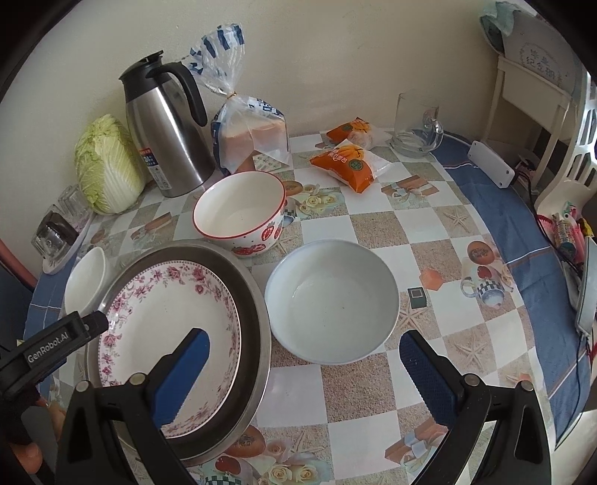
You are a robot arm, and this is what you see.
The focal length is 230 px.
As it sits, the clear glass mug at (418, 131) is 4.2 inches tall.
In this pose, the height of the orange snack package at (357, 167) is 1.7 inches.
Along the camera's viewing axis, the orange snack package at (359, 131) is 14.3 inches out.
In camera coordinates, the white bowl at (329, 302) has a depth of 8.8 inches.
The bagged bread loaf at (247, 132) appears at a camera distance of 11.3 inches.
